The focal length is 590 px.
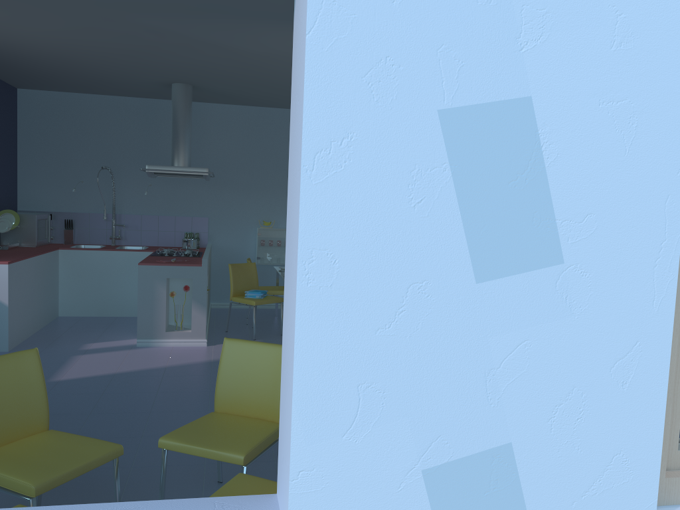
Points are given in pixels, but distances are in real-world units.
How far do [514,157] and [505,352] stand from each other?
364 mm

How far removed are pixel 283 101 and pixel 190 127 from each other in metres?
1.22

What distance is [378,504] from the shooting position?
109cm

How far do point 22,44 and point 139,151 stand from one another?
237 cm

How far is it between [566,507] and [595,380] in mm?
259

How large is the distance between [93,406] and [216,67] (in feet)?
9.95

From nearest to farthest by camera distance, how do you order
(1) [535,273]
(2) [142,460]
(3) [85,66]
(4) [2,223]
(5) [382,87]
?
(5) [382,87], (1) [535,273], (2) [142,460], (3) [85,66], (4) [2,223]

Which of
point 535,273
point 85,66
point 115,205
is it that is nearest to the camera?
point 535,273

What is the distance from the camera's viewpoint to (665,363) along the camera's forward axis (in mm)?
1178

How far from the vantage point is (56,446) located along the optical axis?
2229mm

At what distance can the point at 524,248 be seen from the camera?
1.10m

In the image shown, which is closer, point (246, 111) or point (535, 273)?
point (535, 273)

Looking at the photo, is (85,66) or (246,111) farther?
(246,111)

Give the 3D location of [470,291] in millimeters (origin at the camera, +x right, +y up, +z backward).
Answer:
(240, -67, -1083)

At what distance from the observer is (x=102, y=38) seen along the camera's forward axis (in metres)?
4.41

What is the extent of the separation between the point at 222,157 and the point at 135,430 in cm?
442

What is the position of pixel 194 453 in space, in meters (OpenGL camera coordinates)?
(-0.56, -0.77, -2.28)

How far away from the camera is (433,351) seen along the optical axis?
42.5 inches

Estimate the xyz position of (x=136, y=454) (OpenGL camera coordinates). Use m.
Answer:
(-1.06, -1.04, -3.06)

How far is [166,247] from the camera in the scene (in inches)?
277

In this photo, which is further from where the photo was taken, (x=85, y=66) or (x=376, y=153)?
(x=85, y=66)

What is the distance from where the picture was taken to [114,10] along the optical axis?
3.74 meters

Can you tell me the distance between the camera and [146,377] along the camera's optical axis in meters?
4.37
